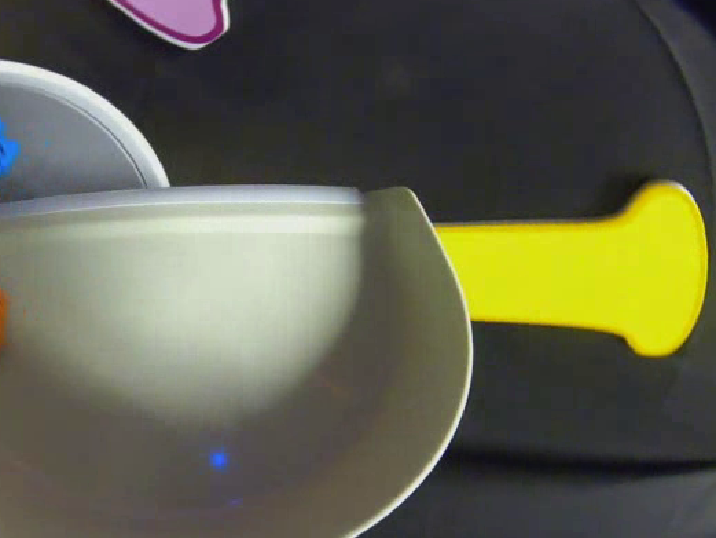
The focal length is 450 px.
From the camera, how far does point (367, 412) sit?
0.503 feet

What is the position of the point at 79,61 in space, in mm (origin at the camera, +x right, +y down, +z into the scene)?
(-176, -185, 243)

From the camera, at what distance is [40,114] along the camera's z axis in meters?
0.194

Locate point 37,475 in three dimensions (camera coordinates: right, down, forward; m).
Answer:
(-0.102, 0.078, 0.102)

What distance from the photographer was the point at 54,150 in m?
0.213

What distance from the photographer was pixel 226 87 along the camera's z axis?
0.806 feet

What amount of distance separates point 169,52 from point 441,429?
26.7 cm

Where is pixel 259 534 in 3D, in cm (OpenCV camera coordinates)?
(-2.3, 9.0, 10.8)

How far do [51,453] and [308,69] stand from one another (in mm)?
243

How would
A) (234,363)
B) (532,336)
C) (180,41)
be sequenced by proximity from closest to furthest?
(234,363)
(180,41)
(532,336)

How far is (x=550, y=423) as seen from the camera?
1.352ft

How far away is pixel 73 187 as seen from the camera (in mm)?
229

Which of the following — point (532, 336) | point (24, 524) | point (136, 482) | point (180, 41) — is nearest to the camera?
point (24, 524)

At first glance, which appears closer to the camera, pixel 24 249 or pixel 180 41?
pixel 24 249

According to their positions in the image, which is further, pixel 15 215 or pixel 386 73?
pixel 386 73

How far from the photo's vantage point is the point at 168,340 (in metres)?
0.148

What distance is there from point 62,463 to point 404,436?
0.391 ft

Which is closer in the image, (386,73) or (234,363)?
(234,363)

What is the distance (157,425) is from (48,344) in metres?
0.055

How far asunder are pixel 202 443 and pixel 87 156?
8.05 inches

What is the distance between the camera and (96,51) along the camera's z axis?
0.234 m

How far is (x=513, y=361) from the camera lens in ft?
1.179
